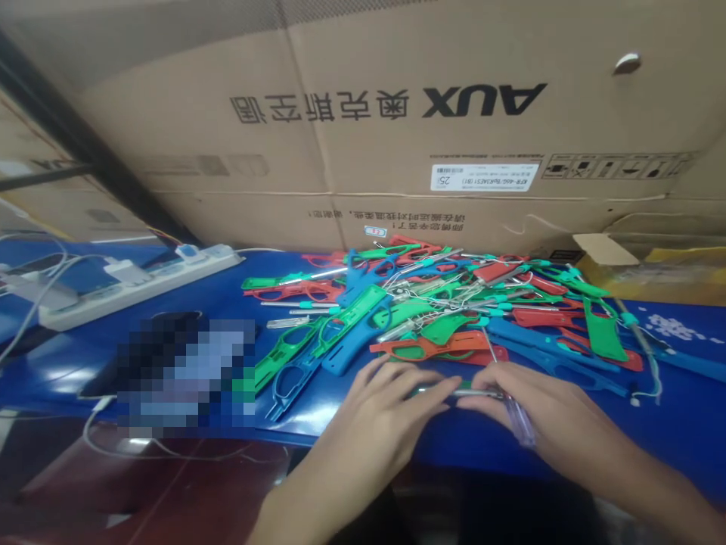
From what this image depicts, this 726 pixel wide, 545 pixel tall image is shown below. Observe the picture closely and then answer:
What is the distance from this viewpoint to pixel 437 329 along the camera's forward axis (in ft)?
1.024

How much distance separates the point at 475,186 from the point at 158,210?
2.090 ft

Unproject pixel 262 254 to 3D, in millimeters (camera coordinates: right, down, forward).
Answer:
(-227, -54, 596)

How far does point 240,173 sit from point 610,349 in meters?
0.641

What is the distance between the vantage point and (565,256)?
422 millimetres

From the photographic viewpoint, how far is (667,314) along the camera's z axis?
0.319 metres

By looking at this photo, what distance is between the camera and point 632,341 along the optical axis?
283mm

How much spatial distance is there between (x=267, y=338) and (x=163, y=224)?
0.464m

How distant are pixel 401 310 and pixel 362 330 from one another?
0.066 meters

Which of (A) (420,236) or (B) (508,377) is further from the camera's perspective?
(A) (420,236)

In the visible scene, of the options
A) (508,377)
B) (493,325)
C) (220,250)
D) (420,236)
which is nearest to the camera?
(508,377)

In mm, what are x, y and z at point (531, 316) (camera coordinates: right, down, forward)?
(246, 85, 323)

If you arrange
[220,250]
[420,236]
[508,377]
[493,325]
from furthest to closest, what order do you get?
[220,250]
[420,236]
[493,325]
[508,377]

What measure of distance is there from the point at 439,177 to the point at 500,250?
0.224 metres

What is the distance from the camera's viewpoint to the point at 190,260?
0.513m

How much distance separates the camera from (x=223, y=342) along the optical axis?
386mm

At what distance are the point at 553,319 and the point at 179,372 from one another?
0.517m

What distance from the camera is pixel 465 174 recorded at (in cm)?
33.8

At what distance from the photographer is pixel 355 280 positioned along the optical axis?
40.7 centimetres

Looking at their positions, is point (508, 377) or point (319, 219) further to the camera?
point (319, 219)

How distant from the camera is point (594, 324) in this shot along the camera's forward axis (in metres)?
0.298

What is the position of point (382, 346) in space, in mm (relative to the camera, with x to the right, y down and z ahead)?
(27, 125, 307)
